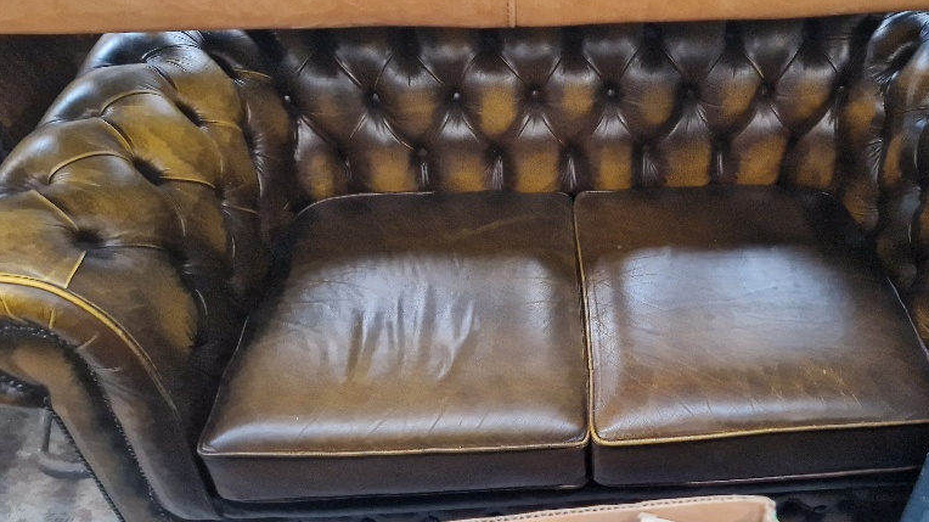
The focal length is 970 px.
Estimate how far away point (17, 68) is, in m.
1.515
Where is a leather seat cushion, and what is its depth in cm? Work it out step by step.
Position in the image: (411, 354)
Opposite edges: (200, 449), (575, 281)
Size in pixels = √((575 − 200)² + (449 − 281)²) = 411 px
Real size ≈ 55.9 cm
Distance from the camera = focal length × real size ÷ size in pixels = 970 × 55.9 ÷ 411 = 131.9 cm
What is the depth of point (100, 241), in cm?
116.4
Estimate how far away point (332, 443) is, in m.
1.225
